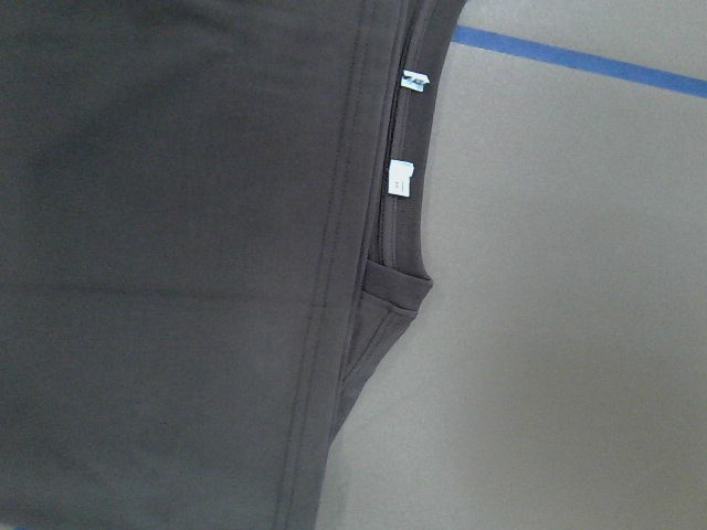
[INFO] point (327, 216) depth value: 276mm
[INFO] distance camera to point (377, 331): 280mm
[INFO] point (231, 497) distance from lens: 271mm
